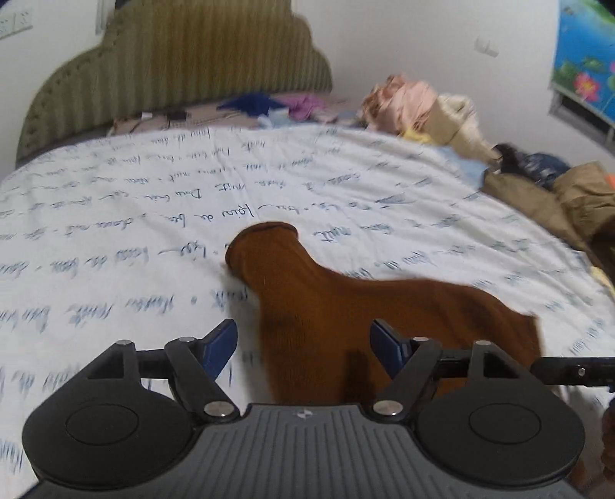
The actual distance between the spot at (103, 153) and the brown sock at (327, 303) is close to 502 millimetres.
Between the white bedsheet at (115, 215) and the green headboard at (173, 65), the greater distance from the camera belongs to the green headboard.
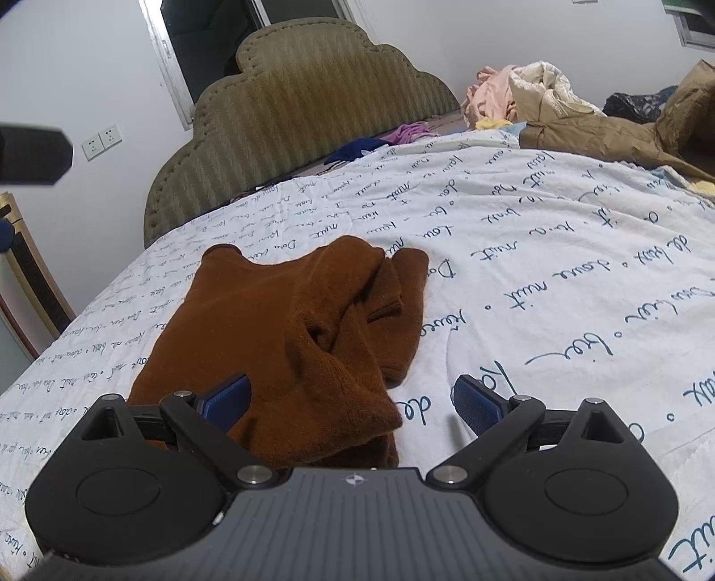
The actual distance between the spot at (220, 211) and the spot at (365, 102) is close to 1219 millimetres.
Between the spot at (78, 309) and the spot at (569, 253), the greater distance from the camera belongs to the spot at (78, 309).
